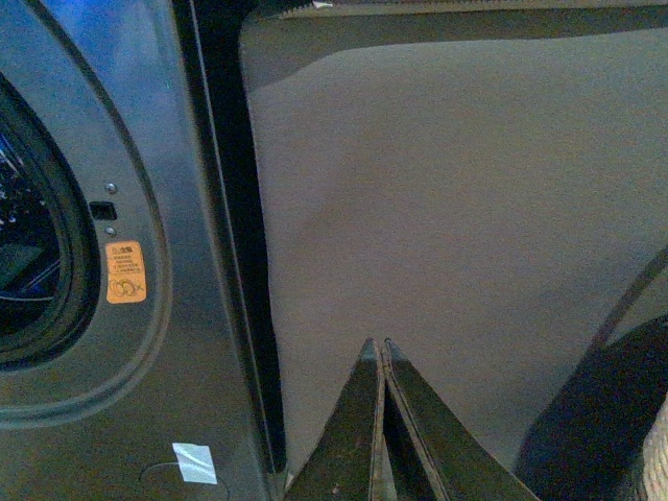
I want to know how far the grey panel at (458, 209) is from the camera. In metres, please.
0.304 m.

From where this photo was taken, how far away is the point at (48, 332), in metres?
0.392 m.

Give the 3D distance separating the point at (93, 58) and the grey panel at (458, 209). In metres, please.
0.259 m.

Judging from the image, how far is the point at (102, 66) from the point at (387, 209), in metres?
0.208 m.

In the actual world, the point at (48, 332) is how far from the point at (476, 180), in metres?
0.406 m.

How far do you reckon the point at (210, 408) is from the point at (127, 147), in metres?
0.266 m.

